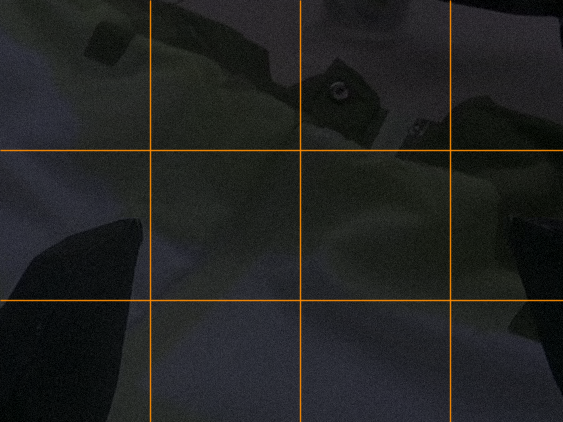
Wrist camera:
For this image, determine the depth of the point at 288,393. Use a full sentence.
The picture puts the point at 288,393 at a depth of 183mm.
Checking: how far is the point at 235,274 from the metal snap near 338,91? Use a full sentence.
The 3D distance between the point at 235,274 and the metal snap near 338,91 comes to 173mm.
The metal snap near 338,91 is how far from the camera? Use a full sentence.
As far as I can tell, the metal snap near 338,91 is 354mm from the camera.
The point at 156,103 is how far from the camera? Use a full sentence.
The point at 156,103 appears at a camera distance of 275mm.
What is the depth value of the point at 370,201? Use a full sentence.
The point at 370,201 is at a depth of 246mm.
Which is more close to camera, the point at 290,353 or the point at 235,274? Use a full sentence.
Comparing the point at 290,353 and the point at 235,274, the smaller distance from the camera belongs to the point at 290,353.
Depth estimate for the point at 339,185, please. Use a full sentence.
Relative to the camera, the point at 339,185 sits at a depth of 252mm.
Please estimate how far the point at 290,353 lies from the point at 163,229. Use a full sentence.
Going straight from the point at 290,353 to the point at 163,229 covers 83mm.
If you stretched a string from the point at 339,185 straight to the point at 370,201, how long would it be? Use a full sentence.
From the point at 339,185 to the point at 370,201 it is 17mm.
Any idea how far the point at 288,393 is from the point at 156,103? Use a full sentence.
Going straight from the point at 288,393 to the point at 156,103 covers 164mm.
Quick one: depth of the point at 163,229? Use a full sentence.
The point at 163,229 has a depth from the camera of 240mm.
